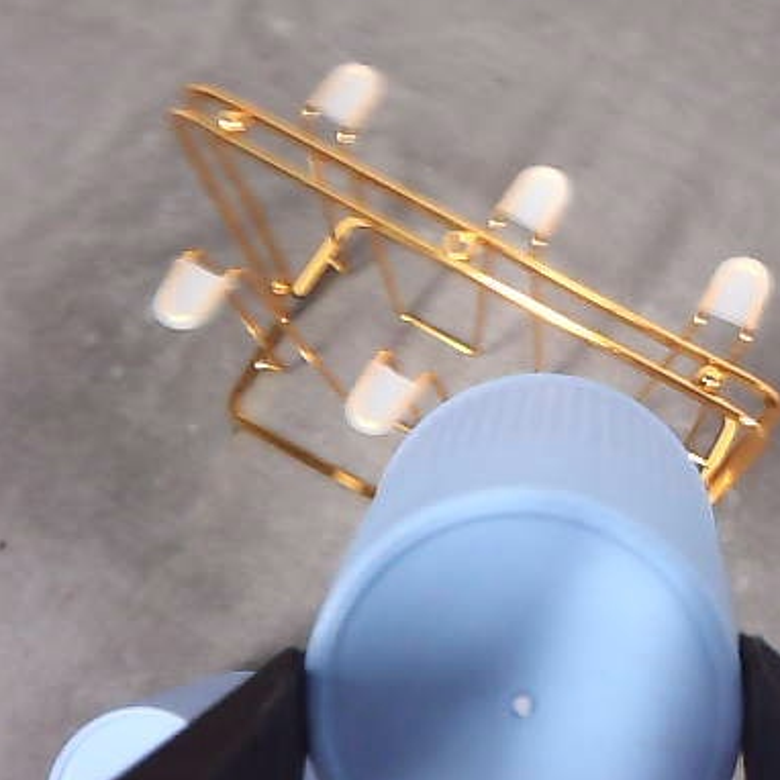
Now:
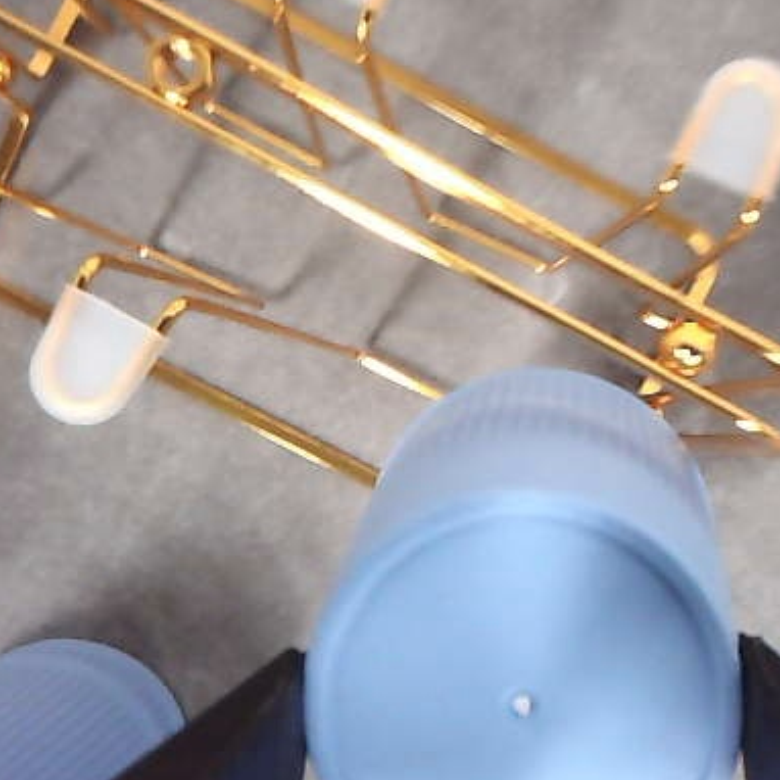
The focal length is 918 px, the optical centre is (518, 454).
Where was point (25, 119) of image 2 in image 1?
[284, 321]
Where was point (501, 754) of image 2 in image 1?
moved
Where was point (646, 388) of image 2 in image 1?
hidden
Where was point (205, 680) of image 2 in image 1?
hidden
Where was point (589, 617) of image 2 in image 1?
moved
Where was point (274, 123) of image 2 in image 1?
[441, 327]
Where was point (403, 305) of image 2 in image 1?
hidden
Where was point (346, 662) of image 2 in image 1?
moved
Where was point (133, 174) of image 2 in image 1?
[347, 356]
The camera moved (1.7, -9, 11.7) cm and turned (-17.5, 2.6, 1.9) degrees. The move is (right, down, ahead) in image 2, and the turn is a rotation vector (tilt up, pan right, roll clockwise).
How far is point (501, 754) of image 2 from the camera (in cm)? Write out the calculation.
Match in image 1: it moved, so can't triangulate
Estimated depth ≈ 11.5 cm
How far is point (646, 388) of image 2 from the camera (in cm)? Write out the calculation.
Match in image 1: hidden, so can't triangulate
Estimated depth ≈ 31.1 cm
